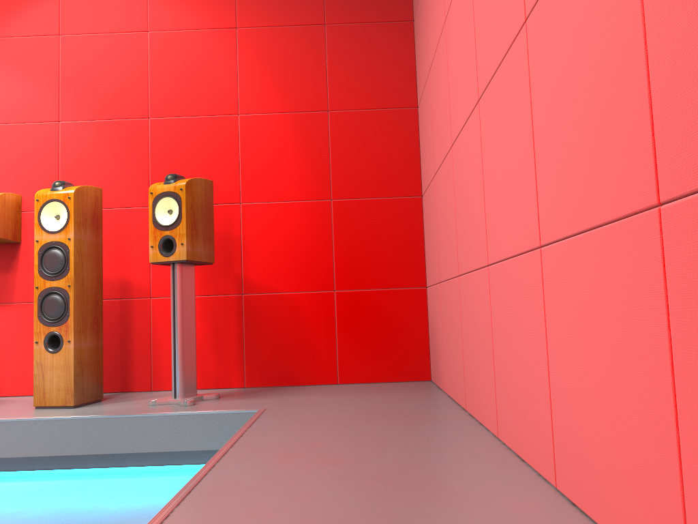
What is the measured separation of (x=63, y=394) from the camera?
8.89ft

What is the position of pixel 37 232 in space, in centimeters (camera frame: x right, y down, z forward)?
(-144, -14, 280)

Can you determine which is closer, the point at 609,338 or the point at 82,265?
the point at 609,338

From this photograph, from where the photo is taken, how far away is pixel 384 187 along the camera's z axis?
10.9 feet

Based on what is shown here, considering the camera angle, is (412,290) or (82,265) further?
(412,290)

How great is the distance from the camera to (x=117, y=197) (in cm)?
333

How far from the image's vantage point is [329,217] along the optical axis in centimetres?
331

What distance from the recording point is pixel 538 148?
1269 millimetres

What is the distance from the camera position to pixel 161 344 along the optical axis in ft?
10.7

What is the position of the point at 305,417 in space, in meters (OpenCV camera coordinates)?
(-0.16, 0.57, 2.24)

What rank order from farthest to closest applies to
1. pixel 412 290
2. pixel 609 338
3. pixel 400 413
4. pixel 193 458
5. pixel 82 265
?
pixel 412 290 → pixel 82 265 → pixel 193 458 → pixel 400 413 → pixel 609 338

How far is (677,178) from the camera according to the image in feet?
2.42

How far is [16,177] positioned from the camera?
3344 mm

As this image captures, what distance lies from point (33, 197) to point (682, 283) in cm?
339

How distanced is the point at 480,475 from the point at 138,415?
5.19 ft

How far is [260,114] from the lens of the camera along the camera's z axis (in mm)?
3364

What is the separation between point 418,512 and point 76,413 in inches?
76.0

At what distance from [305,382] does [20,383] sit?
1.54m

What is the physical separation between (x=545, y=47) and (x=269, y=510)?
1062 millimetres

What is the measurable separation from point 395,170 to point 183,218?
1210 millimetres

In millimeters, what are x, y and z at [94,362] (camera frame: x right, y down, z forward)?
(-1207, 477, 2866)

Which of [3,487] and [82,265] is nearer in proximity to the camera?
[3,487]

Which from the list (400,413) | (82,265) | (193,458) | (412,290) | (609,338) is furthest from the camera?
(412,290)
